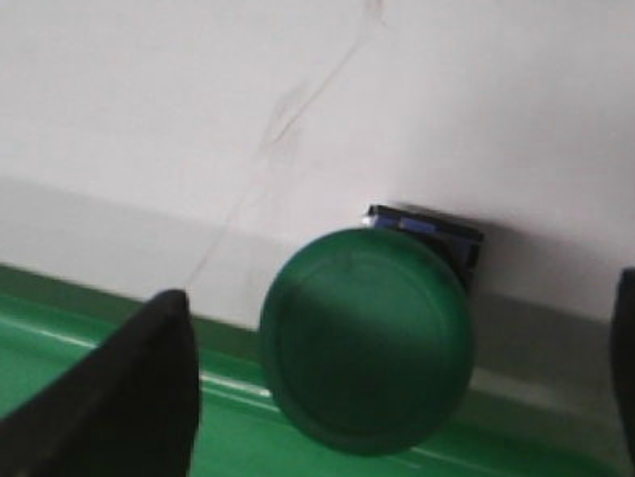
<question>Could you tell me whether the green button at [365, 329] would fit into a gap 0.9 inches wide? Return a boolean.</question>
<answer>False</answer>
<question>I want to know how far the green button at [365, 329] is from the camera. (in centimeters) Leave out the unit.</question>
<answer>13.8</answer>
